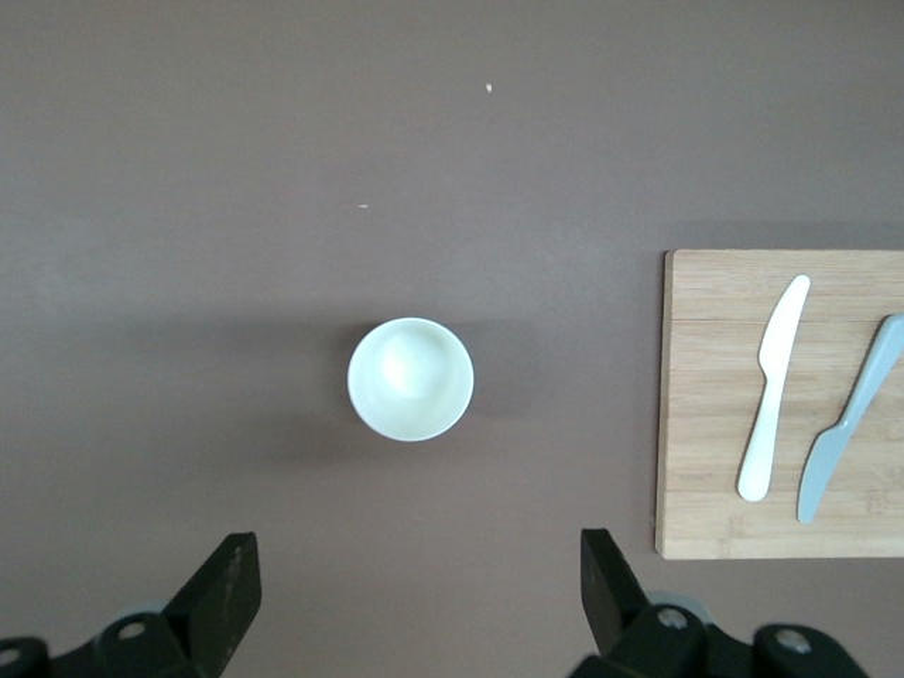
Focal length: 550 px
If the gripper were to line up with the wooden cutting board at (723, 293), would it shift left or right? right
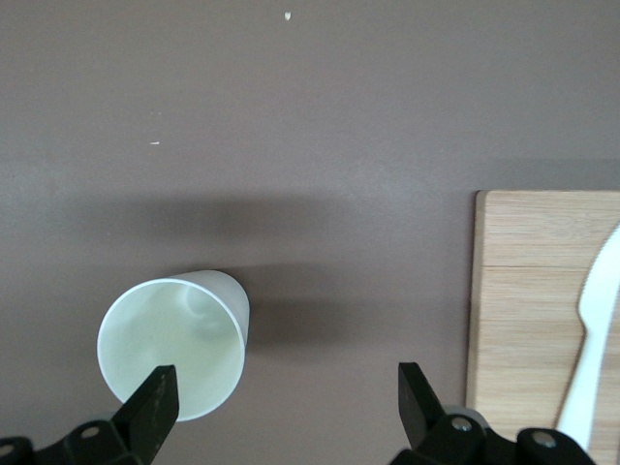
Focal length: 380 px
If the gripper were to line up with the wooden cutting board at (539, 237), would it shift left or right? right
